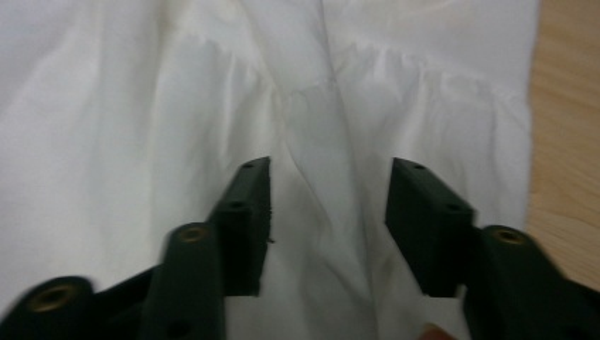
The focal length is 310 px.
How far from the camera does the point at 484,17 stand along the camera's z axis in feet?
0.596

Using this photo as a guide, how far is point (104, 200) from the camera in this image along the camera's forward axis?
11.5cm

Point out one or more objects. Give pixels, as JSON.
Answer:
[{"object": "white garment", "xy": [176, 106]}]

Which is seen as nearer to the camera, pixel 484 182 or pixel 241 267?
pixel 241 267

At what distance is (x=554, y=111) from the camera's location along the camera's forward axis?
154 millimetres

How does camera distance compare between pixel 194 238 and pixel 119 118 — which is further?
pixel 119 118

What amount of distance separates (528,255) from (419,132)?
0.075 metres

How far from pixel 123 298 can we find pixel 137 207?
58 millimetres

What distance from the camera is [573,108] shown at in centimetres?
15.5

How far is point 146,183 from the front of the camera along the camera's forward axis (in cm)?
11.9

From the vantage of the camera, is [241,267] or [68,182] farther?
[68,182]

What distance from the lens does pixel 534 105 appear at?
0.508 ft

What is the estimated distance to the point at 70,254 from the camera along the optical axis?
103mm

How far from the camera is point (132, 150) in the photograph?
0.127m

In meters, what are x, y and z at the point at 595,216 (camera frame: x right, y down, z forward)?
(0.126, 0.020, 0.131)

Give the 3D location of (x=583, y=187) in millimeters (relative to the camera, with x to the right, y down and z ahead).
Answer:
(127, 8, 136)

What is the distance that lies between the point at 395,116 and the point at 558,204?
8.1 cm

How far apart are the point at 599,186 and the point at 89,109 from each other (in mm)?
232
